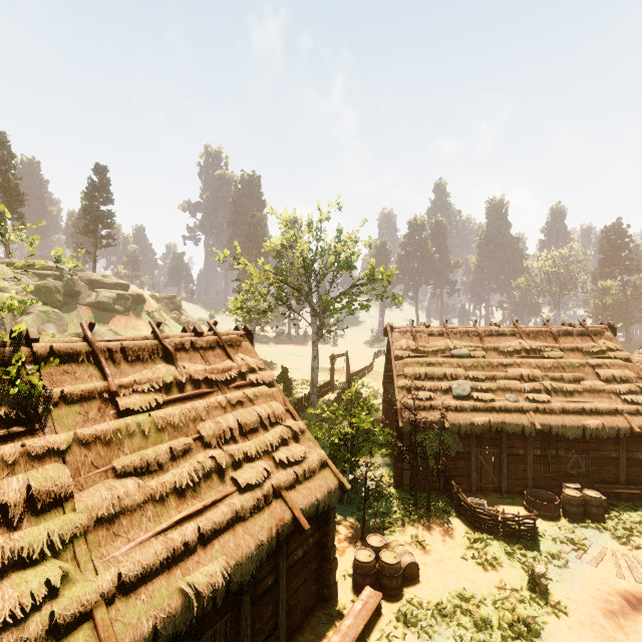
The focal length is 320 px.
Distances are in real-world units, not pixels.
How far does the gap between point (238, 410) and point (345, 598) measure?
648cm

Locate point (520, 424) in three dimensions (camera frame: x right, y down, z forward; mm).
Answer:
(9188, 4791, 14812)

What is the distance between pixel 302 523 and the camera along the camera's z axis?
7.71 m

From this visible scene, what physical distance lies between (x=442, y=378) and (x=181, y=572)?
14.3 metres

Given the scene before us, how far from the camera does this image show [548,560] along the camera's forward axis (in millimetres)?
11023

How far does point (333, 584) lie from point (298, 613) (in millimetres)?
1284

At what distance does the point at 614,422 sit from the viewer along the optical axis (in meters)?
14.5

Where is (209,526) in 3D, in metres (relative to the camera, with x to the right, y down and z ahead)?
(-2.26, 4.14, 6.48)

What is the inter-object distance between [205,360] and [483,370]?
46.4 ft

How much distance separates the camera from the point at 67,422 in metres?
6.53

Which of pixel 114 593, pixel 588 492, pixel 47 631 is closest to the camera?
pixel 47 631

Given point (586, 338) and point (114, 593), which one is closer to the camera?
point (114, 593)

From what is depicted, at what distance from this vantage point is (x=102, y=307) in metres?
40.6

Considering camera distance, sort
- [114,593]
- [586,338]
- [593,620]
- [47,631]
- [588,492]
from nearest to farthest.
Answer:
[47,631] → [114,593] → [593,620] → [588,492] → [586,338]

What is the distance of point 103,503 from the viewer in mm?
5777

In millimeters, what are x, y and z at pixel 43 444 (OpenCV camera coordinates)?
(-5039, 2251, 5832)

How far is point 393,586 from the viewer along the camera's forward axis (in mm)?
9523

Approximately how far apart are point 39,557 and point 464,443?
51.1ft

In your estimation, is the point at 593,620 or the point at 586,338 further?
the point at 586,338

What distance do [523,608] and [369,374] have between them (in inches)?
1377

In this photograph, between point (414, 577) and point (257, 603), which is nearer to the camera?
point (257, 603)

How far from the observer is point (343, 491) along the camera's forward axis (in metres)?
9.47

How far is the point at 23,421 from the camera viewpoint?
240 inches
